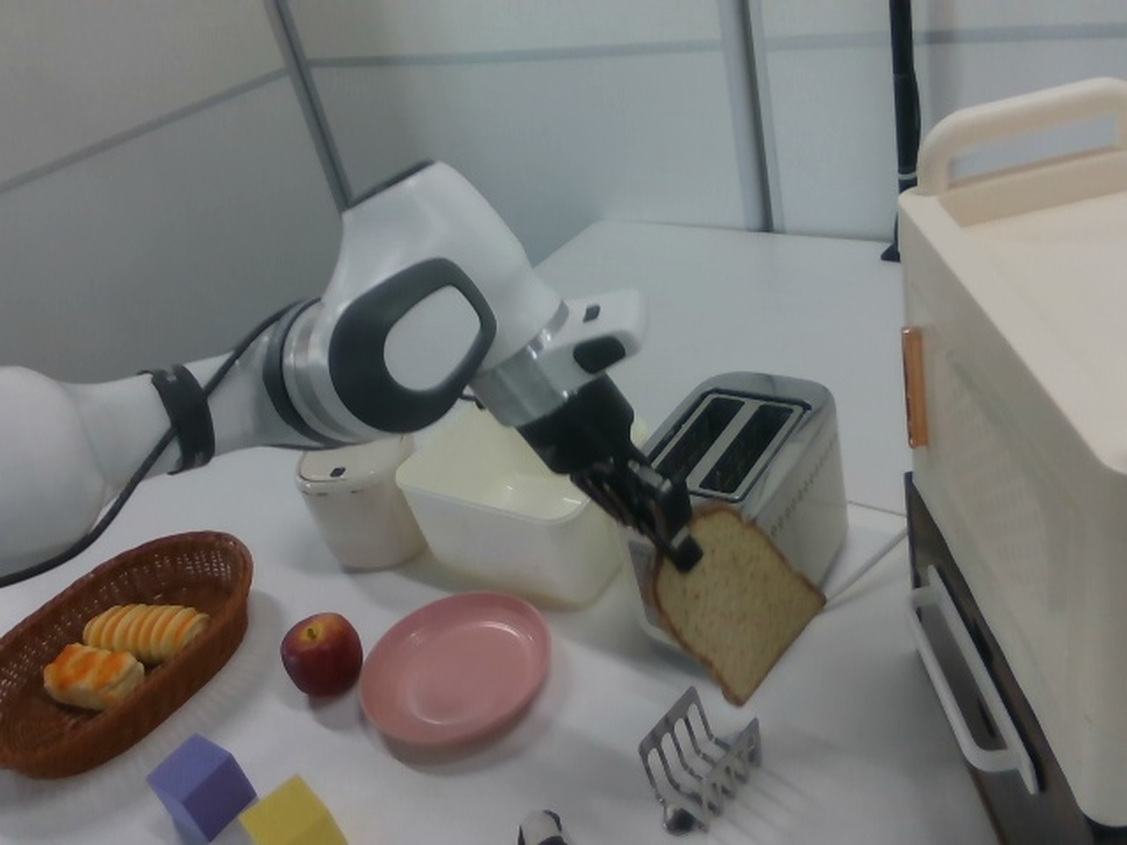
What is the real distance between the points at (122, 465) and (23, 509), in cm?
12.1
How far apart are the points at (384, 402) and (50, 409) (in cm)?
17.7
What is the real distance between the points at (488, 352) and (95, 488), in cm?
25.1
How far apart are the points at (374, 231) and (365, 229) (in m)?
0.006
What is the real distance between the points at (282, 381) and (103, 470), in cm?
14.3
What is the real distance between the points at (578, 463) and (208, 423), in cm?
24.2
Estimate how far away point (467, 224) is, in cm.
65.9
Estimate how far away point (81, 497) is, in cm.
51.3
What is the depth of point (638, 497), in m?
0.753
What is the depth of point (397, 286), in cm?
62.6
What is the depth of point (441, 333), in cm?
62.7
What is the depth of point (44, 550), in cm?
50.3
